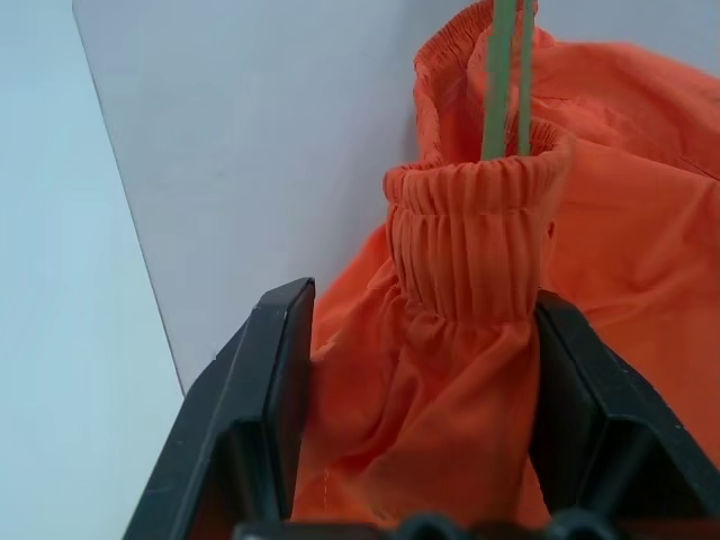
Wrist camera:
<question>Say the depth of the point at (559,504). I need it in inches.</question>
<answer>The camera is 2.7 in from the point at (559,504).</answer>
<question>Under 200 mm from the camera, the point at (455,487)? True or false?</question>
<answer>True</answer>
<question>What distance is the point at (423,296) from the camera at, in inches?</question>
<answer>I'd estimate 3.0 in.</answer>
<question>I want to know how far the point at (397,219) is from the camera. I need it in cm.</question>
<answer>I'd estimate 7.8 cm.</answer>
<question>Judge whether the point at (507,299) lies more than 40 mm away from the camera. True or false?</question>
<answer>True</answer>
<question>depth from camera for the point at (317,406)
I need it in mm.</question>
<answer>The point at (317,406) sits about 86 mm away.</answer>
